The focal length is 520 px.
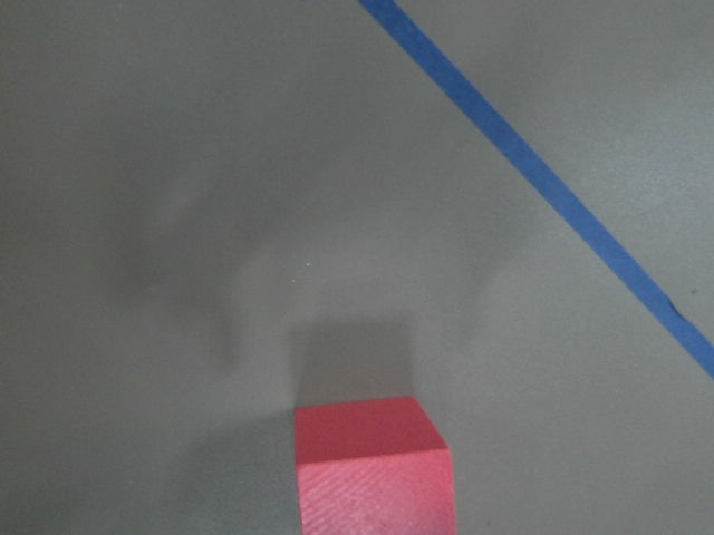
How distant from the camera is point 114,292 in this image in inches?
7.66

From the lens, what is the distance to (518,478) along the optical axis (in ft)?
0.730

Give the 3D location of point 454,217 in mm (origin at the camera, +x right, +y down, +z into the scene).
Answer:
(39, -21, 209)

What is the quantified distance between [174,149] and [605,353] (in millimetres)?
194

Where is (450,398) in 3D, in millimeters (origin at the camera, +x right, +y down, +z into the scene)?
(39, 54, 216)

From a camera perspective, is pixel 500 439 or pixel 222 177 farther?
pixel 500 439

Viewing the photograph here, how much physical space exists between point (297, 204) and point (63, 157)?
3.37 inches

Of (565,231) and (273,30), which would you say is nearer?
(273,30)

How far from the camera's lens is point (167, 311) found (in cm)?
19.9

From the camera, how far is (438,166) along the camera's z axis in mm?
206

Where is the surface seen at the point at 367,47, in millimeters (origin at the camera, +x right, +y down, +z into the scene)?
(4, -85, 197)

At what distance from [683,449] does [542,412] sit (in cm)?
7.0

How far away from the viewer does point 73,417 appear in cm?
19.8

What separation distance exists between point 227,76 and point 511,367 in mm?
162

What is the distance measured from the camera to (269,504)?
211mm

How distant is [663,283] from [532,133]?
0.087m

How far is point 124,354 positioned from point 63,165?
73mm

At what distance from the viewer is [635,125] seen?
21.4 cm

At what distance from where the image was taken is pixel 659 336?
0.736ft

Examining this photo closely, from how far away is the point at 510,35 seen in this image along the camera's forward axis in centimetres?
20.4
